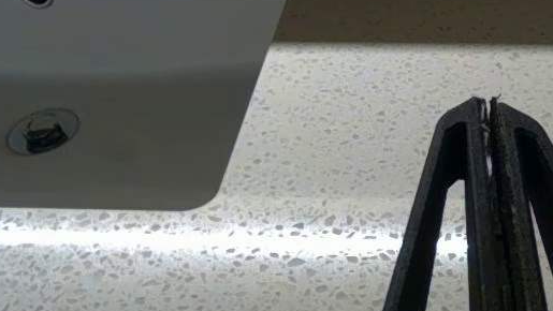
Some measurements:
**How far from the camera would you say the spot at column 372, row 301 is?
a) 64.1 centimetres b) 30.3 centimetres c) 14.4 centimetres**
b

**What's the z-distance of the spot at column 361, row 107 from the camera?
a) 83.4 centimetres b) 39.4 centimetres c) 176.7 centimetres d) 18.6 centimetres**
b

**How far from the camera would you say the spot at column 2, row 3 is?
a) 354.5 centimetres b) 116.3 centimetres c) 66.6 centimetres d) 203.1 centimetres**
c

**What is the range offset of the spot at column 219, row 23 behind the spot at column 207, row 289?
a) 6.2 centimetres b) 13.6 centimetres c) 2.9 centimetres d) 29.6 centimetres**
d

